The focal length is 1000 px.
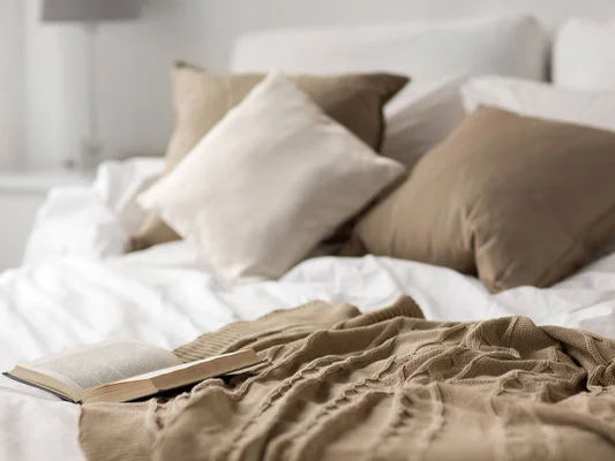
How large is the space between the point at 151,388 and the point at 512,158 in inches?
43.0

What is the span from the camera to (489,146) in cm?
209

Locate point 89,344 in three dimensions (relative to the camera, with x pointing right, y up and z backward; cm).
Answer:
(-34, -18, -157)

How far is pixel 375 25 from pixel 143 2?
87 cm

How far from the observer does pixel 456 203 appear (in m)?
2.04

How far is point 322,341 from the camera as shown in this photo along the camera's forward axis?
136cm

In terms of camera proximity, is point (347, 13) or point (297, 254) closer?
point (297, 254)

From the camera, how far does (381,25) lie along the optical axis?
118 inches

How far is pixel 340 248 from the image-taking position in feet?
7.61

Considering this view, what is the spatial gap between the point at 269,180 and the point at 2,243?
1.30 meters

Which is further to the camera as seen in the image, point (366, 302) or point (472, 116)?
point (472, 116)

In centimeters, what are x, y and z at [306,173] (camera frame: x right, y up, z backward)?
(0, 13, -224)

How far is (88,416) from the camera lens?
1081 mm

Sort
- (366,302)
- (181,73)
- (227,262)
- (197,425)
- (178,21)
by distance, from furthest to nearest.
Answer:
(178,21) → (181,73) → (227,262) → (366,302) → (197,425)

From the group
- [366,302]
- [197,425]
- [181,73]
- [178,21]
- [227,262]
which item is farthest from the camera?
[178,21]

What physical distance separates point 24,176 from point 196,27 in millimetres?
759

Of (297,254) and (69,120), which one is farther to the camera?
(69,120)

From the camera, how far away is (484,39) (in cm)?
269

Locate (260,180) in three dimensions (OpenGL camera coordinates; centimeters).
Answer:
(-11, 11, -224)

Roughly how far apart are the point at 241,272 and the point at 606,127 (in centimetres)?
88

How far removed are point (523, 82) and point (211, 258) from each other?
889mm

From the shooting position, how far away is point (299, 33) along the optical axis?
2975mm

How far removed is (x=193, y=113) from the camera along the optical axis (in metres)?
2.60
